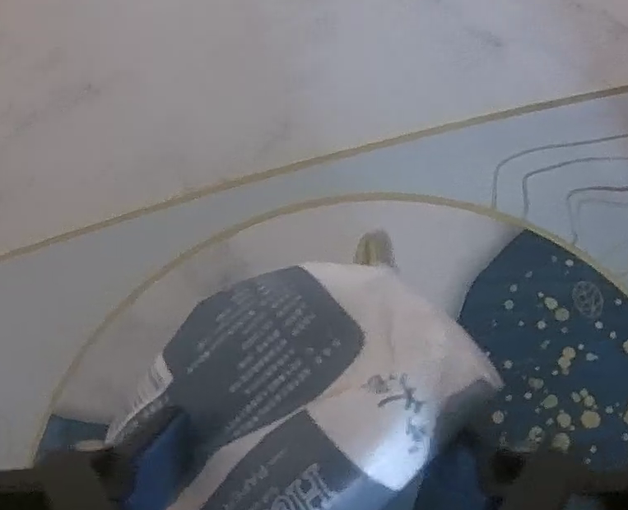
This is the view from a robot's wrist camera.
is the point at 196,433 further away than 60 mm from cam Yes
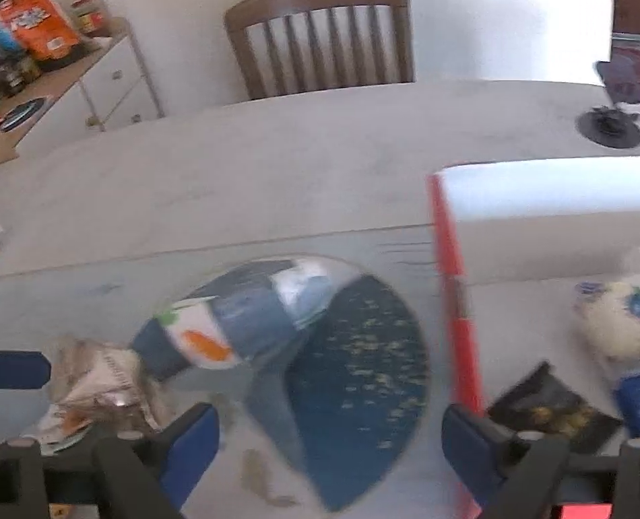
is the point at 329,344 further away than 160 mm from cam Yes
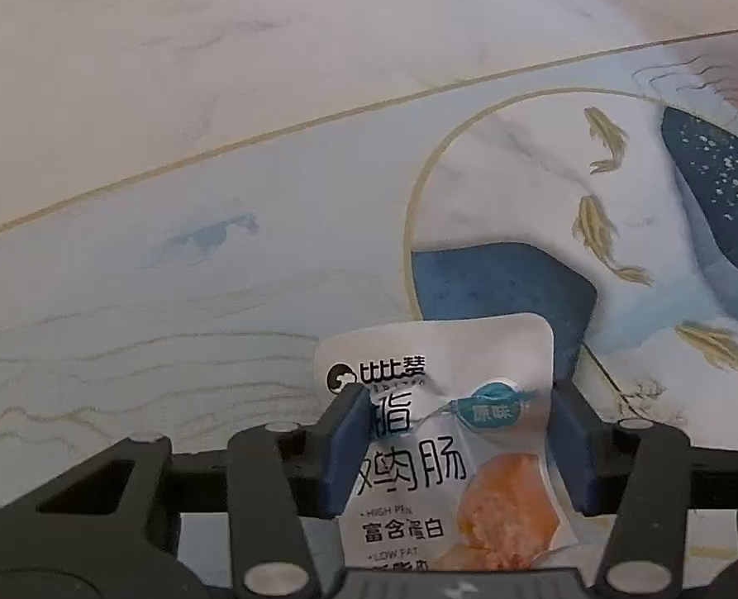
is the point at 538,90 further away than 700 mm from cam No
